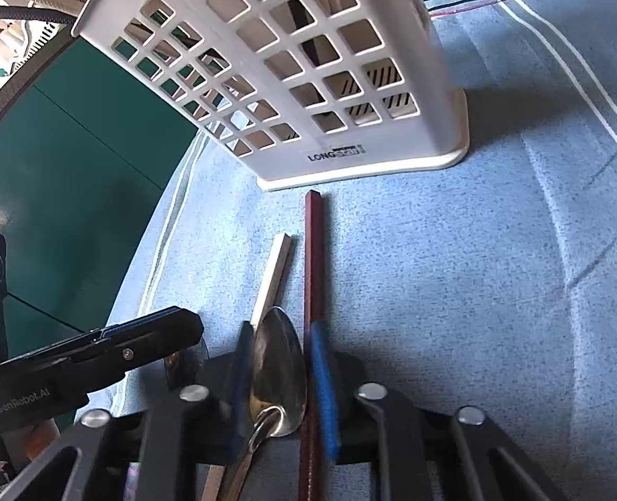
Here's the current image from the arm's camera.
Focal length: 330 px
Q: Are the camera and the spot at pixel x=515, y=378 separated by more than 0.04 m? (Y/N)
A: Y
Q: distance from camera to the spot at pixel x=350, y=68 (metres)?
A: 0.109 m
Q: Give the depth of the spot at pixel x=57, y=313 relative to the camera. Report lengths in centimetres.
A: 48.2 cm
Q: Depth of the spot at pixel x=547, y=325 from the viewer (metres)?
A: 0.088 m
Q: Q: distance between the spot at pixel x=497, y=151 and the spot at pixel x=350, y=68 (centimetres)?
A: 7.8 cm
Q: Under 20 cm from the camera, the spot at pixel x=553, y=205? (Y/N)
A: Y
